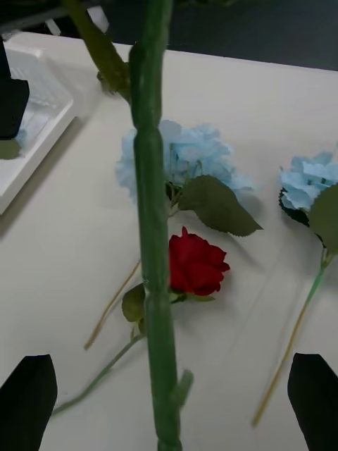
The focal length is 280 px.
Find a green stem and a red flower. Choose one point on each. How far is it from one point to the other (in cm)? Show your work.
Green stem: pixel (107, 368), depth ≈ 33.6 cm
Red flower: pixel (191, 263), depth ≈ 28.5 cm
Difference across the image ≈ 16.7 cm
Depth difference = 33.6 − 28.5 = 5.1 cm
Total distance = √(difference across the image² + depth difference²) = √(16.7² + 5.1²) = 17.5 cm
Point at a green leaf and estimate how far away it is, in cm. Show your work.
Position in the image: (213, 202)
Edge pixels: (185, 185), (256, 230)
Size in the image = √((256 − 185)² + (230 − 185)²) = 84 px
Real size ≈ 9.4 cm
Distance = focal length × real size ÷ size in the image = 280 × 9.4 ÷ 84 = 31.3 cm
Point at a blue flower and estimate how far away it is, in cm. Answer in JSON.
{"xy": [304, 180], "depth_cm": 26.1}
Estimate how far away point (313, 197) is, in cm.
25.0
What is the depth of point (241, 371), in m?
0.29
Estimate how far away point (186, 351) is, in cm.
31.4
